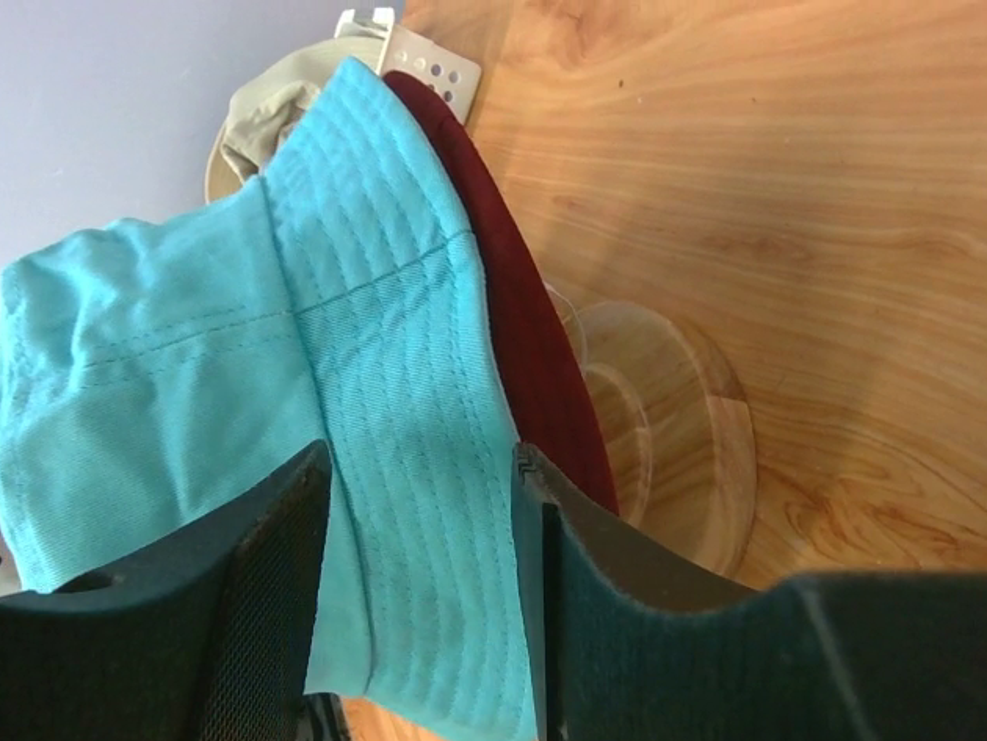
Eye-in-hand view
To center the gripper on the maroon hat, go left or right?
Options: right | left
right
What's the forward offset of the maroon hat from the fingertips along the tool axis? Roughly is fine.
3 cm
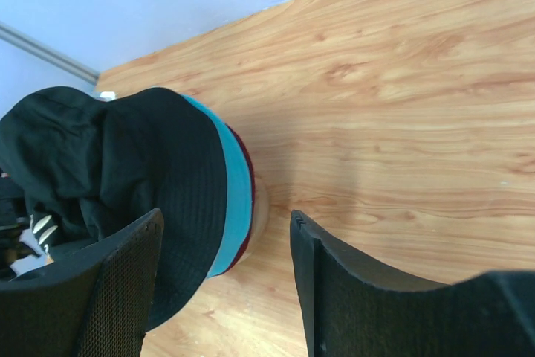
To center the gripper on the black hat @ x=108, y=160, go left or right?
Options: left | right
left
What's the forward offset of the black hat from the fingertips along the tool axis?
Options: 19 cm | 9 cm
9 cm
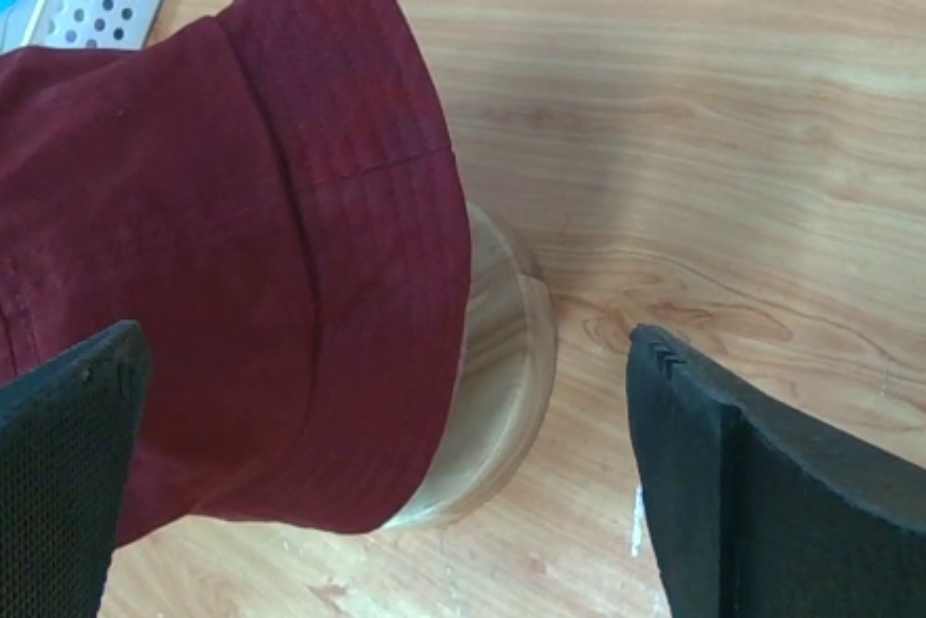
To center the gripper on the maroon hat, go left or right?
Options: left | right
left
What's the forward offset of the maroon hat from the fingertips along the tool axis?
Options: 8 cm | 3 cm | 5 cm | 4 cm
8 cm
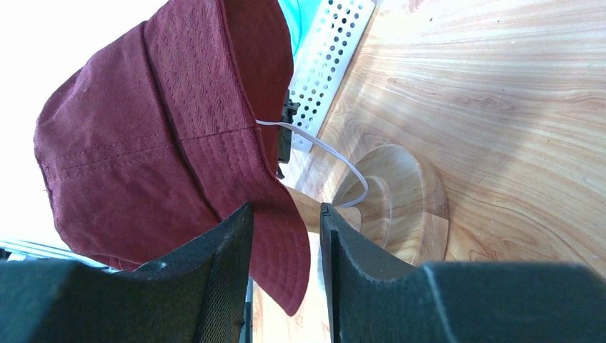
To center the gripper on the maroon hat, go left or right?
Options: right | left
left
